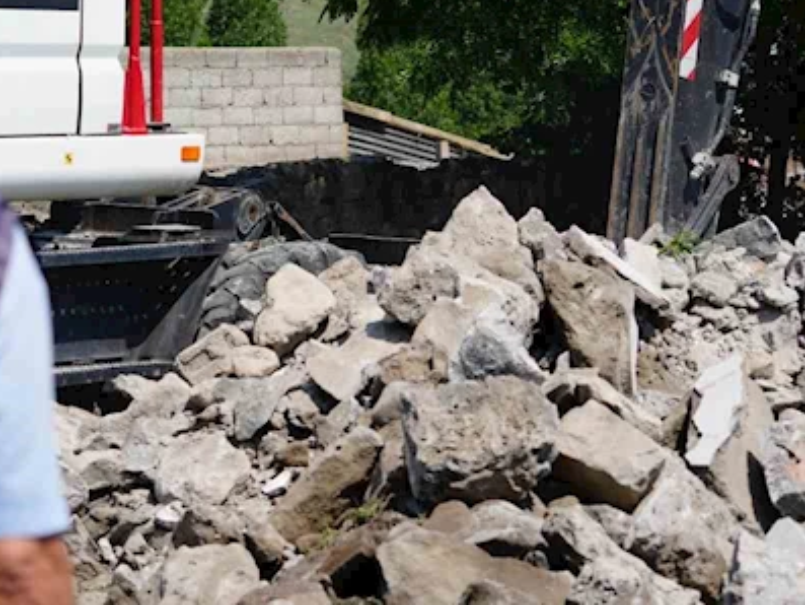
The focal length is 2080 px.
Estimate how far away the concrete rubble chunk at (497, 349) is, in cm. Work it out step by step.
Edge pixels: (448, 374), (545, 374)
Actual span ≈ 31.0 cm
Apparent span = 545 − 448 = 97 px
Depth = focal length × actual span / apparent span = 2080 × 31.0 / 97 = 664.7 cm
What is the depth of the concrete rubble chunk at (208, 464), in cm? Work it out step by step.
Edge pixels: (153, 468), (251, 468)
Actual span ≈ 31.8 cm
Apparent span = 251 − 153 = 98 px
Depth = focal length × actual span / apparent span = 2080 × 31.8 / 98 = 674.9 cm
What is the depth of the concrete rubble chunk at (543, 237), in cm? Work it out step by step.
Edge pixels: (530, 208), (563, 258)
Actual span ≈ 23.7 cm
Apparent span = √((563 − 530)² + (258 − 208)²) = 60 px
Depth = focal length × actual span / apparent span = 2080 × 23.7 / 60 = 821.6 cm
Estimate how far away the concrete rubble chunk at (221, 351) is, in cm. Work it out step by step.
Edge pixels: (175, 368), (279, 356)
Actual span ≈ 38.6 cm
Apparent span = √((279 − 175)² + (368 − 356)²) = 105 px
Depth = focal length × actual span / apparent span = 2080 × 38.6 / 105 = 764.6 cm
